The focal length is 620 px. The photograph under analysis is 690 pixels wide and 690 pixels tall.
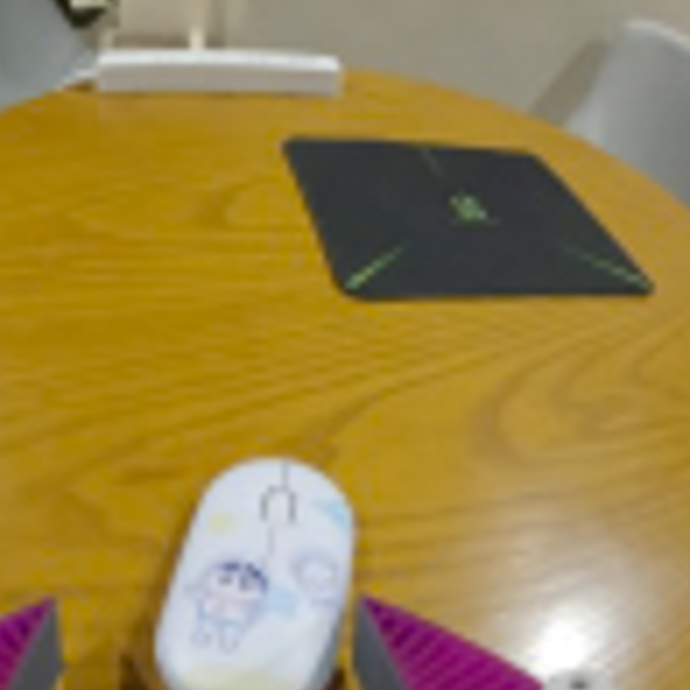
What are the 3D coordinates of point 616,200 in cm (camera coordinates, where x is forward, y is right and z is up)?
(52.3, 25.8, 13.3)

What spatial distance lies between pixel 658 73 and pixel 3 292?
115.4 cm

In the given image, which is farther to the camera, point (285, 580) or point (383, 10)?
point (383, 10)

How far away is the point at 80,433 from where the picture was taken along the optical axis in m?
0.249

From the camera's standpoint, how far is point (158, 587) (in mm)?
206

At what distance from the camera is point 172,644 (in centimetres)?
17.1

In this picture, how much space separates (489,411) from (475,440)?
0.022m

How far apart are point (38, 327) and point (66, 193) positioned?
0.457 feet

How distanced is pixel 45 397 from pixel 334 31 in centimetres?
93.4

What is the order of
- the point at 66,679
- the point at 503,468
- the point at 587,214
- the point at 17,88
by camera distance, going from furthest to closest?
1. the point at 17,88
2. the point at 587,214
3. the point at 503,468
4. the point at 66,679

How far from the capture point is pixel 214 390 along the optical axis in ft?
0.921

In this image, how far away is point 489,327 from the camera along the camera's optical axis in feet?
1.144

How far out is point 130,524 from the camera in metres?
0.222

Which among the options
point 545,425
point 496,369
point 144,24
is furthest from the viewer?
point 144,24

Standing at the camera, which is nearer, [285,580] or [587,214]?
[285,580]

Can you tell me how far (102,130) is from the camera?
462 mm

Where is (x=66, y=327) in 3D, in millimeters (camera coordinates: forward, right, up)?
(293, -141, 10)

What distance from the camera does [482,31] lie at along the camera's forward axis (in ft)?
3.406

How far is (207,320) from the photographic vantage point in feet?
1.032

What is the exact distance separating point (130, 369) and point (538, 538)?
204 mm

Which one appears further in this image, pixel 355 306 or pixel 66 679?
pixel 355 306

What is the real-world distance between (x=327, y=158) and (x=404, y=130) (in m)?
0.111

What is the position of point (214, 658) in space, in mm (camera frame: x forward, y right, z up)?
(168, -36, -96)
